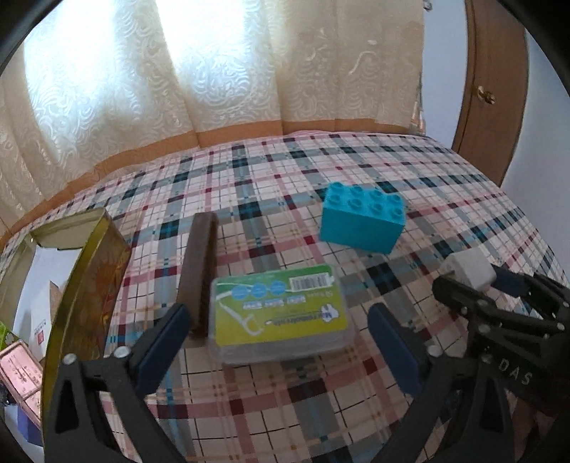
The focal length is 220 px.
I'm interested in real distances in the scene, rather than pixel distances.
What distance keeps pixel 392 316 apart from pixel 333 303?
0.03 m

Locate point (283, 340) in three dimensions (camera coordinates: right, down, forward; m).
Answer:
(0.002, 0.049, 0.102)

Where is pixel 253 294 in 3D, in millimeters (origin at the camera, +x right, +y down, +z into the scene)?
(-14, 29, 119)

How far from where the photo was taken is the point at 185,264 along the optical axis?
0.14m

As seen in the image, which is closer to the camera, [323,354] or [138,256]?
[323,354]

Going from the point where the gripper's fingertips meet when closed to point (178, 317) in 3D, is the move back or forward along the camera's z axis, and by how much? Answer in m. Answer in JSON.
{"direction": "back", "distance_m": 0.039}

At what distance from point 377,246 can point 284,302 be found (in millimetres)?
96

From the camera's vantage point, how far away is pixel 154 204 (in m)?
0.23

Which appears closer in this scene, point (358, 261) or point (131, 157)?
point (358, 261)

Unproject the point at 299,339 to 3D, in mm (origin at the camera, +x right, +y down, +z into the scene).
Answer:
(10, 48, 102)

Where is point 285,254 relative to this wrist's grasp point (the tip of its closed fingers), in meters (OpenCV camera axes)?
(0.006, -0.026, 0.042)

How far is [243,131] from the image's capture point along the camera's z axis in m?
0.33

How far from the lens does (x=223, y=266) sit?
16.6 centimetres

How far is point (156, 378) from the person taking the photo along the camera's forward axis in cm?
6.4

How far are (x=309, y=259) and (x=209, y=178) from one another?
17.4 centimetres

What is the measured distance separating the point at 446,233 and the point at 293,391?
0.21m

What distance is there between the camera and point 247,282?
125 millimetres

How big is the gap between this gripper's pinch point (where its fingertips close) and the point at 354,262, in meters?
0.07

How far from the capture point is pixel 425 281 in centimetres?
14.6

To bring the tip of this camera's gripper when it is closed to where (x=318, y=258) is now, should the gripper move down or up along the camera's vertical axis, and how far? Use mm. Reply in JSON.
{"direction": "up", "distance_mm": 23}

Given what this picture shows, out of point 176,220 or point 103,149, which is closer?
point 176,220

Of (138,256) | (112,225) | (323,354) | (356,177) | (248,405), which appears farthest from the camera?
(356,177)

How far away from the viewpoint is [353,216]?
15.0cm

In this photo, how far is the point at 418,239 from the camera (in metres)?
0.18

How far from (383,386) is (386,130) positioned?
18.45 inches

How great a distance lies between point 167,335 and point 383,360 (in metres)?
0.12

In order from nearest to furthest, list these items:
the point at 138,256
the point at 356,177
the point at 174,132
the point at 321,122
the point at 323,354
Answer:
the point at 323,354, the point at 138,256, the point at 356,177, the point at 174,132, the point at 321,122
